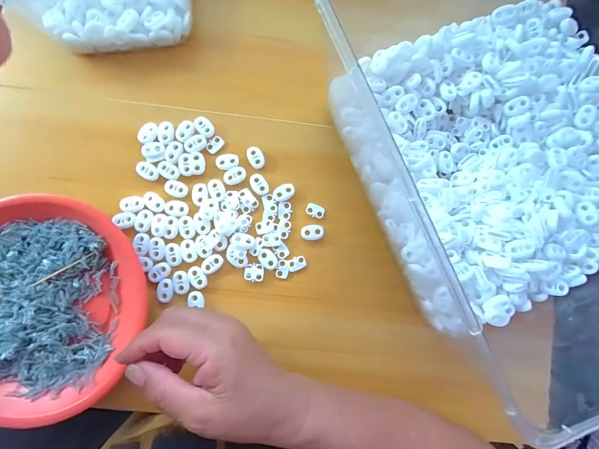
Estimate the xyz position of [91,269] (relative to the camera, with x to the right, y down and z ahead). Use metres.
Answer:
(-0.196, 0.042, 0.283)

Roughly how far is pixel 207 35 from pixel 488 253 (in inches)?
13.91

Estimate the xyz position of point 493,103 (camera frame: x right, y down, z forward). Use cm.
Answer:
(19.1, -11.9, 29.5)

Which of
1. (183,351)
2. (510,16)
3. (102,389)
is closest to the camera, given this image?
(183,351)

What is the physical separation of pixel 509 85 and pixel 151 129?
0.349m

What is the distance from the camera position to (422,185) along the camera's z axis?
0.280 meters

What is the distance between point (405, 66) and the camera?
0.286 metres

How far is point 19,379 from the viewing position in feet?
0.890

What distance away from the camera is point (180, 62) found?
322mm

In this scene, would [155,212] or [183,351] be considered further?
[155,212]

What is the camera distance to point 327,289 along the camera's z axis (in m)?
0.294

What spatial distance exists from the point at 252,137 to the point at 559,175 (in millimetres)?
297

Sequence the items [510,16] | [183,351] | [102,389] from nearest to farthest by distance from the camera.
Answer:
[183,351] → [102,389] → [510,16]

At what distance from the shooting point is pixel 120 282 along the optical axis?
28.7 cm

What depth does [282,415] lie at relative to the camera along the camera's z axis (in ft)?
0.681

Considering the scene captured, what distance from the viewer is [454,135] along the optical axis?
30.8 cm

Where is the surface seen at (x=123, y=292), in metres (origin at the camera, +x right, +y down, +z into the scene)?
(-0.168, 0.065, 0.287)

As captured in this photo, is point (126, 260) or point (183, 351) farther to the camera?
point (126, 260)

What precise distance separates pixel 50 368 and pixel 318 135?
1.097 feet

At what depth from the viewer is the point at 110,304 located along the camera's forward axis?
0.287 m

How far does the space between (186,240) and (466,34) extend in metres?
0.333

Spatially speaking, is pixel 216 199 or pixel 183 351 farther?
pixel 216 199

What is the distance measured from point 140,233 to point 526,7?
44.1cm
